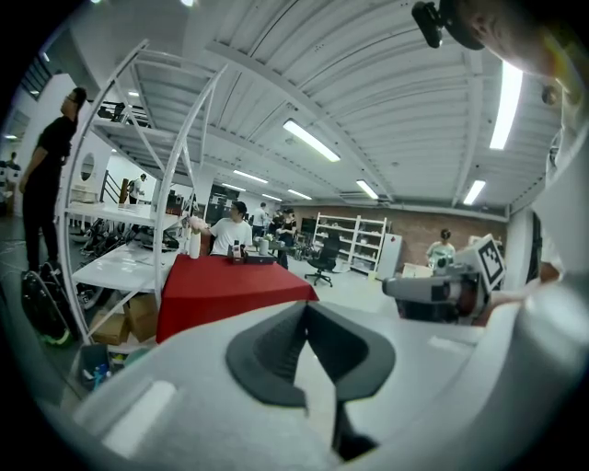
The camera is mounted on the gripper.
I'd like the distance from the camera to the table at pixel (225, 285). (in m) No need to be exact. 0.64
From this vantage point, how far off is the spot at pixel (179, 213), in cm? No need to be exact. 88
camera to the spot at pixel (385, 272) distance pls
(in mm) 3866
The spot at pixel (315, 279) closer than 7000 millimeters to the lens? yes
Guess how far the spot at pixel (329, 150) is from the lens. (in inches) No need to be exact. 85
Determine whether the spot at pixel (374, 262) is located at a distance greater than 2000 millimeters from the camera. yes
